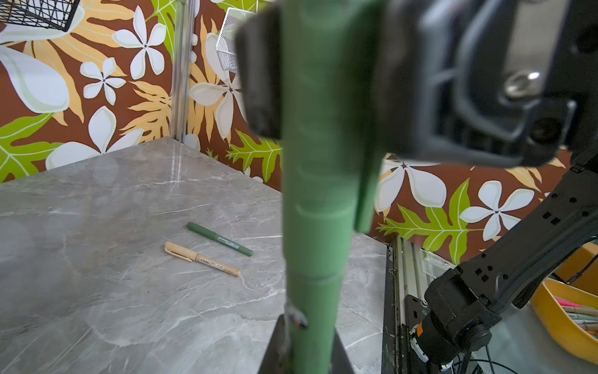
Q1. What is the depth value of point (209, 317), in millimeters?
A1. Around 365 millimeters.

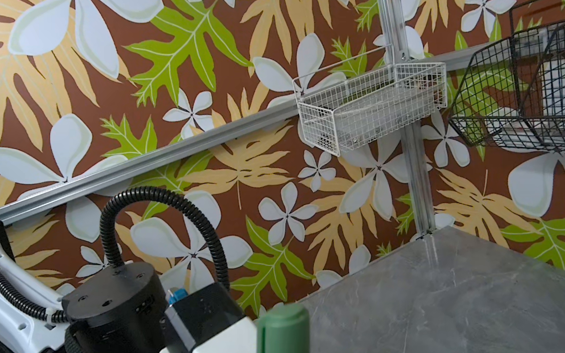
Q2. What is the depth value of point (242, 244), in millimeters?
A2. Around 725 millimeters.

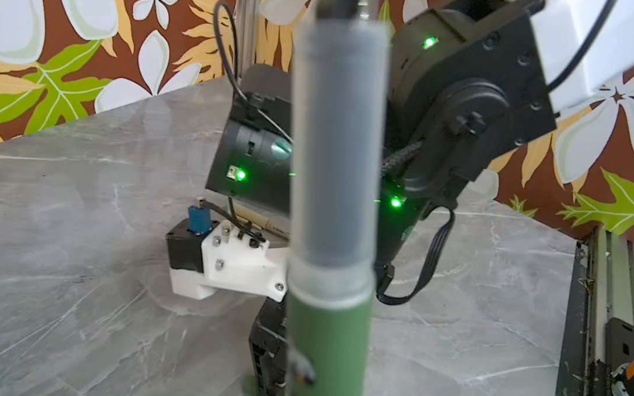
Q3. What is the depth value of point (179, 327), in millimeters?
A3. Around 366 millimeters.

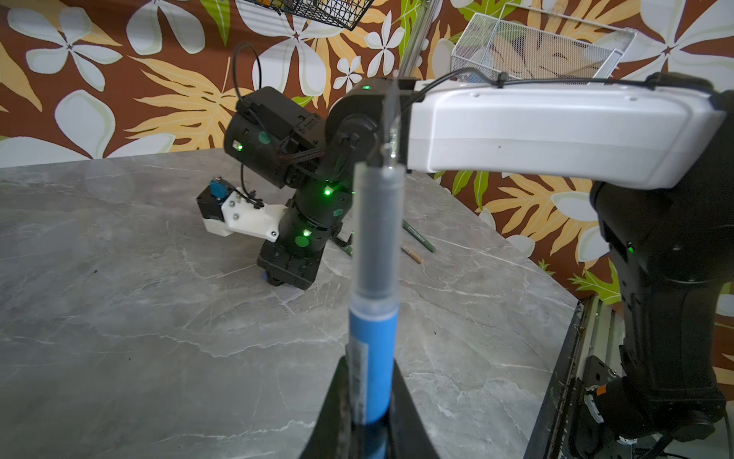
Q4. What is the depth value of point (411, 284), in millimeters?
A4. Around 460 millimeters.

